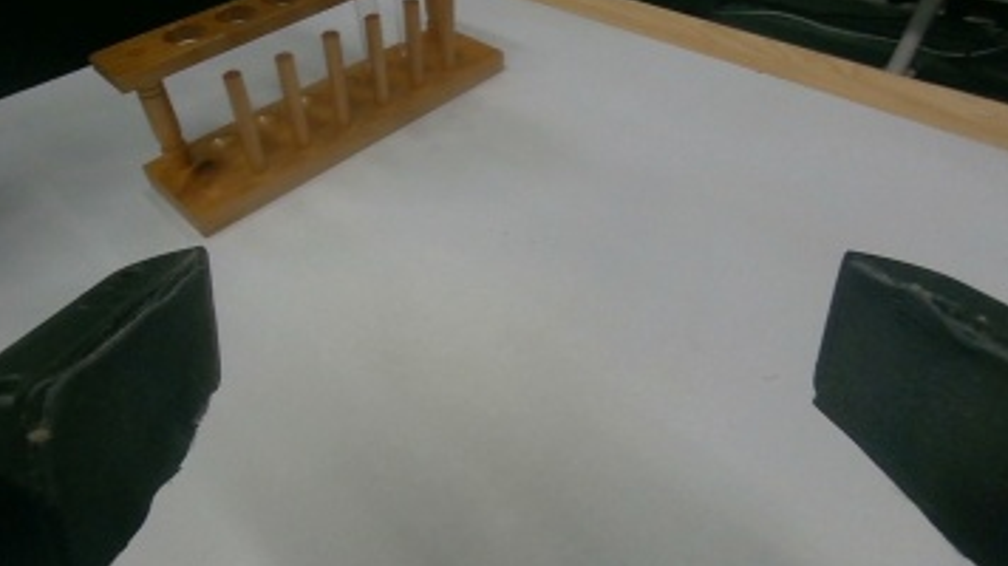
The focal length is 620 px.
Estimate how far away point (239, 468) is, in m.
0.234
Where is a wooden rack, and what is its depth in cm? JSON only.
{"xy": [222, 174], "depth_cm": 34.4}
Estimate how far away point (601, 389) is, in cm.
25.3
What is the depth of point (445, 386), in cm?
25.7
